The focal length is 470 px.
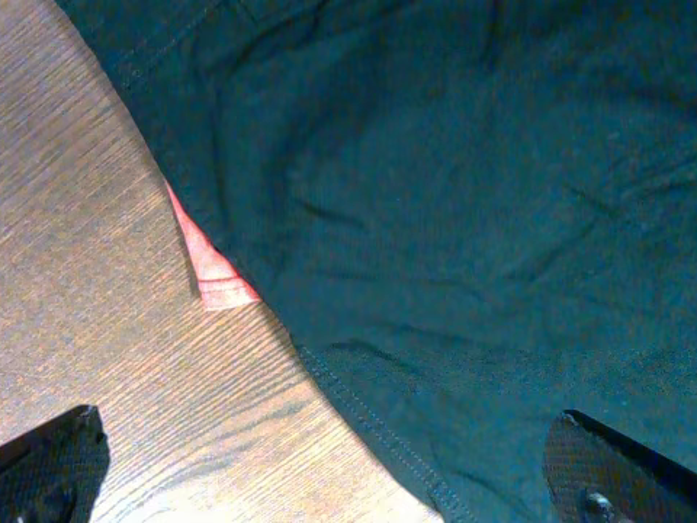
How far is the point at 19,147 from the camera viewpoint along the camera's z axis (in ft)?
0.762

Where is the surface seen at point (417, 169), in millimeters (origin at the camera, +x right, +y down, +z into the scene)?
(34, -45, 232)

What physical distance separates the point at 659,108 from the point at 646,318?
108 millimetres

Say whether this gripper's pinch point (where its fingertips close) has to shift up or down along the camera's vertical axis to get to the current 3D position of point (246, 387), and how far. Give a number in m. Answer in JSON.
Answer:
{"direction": "down", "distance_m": 0.036}

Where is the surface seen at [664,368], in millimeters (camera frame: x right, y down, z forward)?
(172, 58, 263)

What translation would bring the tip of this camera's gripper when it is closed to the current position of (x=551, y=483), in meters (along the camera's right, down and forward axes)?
(0.045, 0.010, 0.001)

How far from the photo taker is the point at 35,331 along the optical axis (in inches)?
9.63

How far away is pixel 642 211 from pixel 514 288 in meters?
0.075

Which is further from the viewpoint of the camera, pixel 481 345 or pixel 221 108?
pixel 481 345

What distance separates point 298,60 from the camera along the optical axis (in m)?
0.222

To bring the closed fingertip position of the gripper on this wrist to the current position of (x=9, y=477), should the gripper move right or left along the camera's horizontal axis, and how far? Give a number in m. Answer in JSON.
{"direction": "left", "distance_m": 0.043}

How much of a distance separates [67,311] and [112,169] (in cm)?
8.0

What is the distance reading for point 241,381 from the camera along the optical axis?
26.0 cm

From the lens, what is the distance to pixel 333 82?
224 mm

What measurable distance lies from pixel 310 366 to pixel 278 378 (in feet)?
0.080

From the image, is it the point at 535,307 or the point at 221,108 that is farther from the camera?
the point at 535,307

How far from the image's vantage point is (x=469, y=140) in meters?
0.232

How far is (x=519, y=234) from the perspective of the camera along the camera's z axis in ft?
0.801

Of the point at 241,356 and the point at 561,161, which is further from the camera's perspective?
the point at 241,356

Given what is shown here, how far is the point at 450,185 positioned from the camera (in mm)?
235

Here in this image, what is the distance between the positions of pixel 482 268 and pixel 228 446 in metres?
0.172

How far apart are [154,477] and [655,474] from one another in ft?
0.865

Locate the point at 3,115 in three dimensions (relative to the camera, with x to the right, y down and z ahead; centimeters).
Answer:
(-17.6, -7.5, 23.0)

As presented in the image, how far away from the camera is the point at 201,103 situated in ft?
0.730

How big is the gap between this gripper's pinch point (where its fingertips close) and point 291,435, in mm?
186
